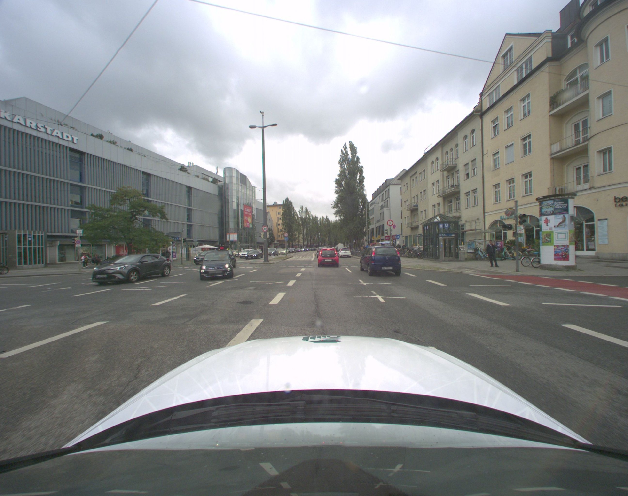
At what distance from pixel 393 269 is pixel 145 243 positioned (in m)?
28.5

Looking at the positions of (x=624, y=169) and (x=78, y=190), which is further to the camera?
(x=78, y=190)

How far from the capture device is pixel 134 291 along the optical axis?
9.34 m

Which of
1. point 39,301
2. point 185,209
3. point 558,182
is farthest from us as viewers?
point 185,209

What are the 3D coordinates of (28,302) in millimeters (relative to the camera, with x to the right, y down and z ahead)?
(-9589, 1832, 7762)

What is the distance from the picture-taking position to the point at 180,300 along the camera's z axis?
7.15m

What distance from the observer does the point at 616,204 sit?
15.7 meters

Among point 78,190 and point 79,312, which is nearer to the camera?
point 79,312

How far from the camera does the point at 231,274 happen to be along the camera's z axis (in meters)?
12.5

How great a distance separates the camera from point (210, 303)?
668cm

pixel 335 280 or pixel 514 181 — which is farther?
pixel 514 181

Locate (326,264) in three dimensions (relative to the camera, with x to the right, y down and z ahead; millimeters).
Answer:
(641, 1304, 17836)

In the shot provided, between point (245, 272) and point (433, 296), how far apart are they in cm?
1173

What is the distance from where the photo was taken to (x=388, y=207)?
68198mm

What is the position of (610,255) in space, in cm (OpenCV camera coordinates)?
(2013, 62, 1621)

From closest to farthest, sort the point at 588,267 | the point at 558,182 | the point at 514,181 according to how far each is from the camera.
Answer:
the point at 588,267 → the point at 558,182 → the point at 514,181

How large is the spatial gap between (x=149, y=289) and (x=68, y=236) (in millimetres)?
40845

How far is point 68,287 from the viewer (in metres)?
11.8

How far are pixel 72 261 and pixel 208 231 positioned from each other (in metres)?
30.0

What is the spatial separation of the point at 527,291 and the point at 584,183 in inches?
801

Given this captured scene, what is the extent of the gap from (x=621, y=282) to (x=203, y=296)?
49.9 feet

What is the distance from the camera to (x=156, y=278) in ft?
46.5

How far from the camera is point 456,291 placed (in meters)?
7.80
